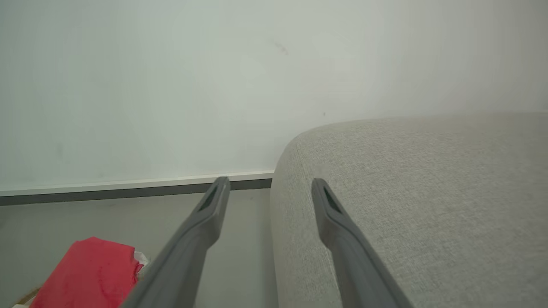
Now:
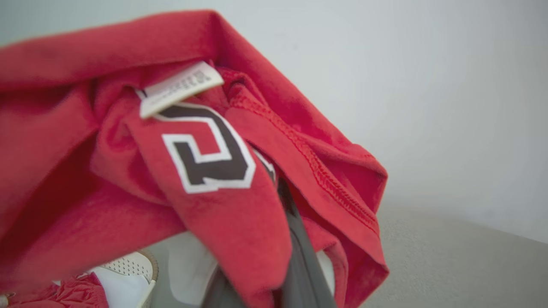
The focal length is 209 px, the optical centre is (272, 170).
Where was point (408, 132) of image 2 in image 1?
[421, 19]
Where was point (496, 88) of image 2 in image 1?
out of view
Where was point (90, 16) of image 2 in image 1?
out of view
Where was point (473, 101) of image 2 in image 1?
out of view
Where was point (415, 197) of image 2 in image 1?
[441, 104]
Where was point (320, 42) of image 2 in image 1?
out of view
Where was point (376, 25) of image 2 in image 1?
out of view
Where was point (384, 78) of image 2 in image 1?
out of view
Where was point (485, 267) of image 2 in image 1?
out of view
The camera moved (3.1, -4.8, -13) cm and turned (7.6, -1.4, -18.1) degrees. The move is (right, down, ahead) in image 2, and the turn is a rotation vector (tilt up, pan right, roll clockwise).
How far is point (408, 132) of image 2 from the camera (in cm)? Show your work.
Match in image 1: (421, 19)
Lens distortion: too large to triangulate
Depth by eye ≈ 60.9 cm
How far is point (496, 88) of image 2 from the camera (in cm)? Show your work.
Match in image 1: out of view, so can't triangulate
Depth by eye ≈ 51.9 cm
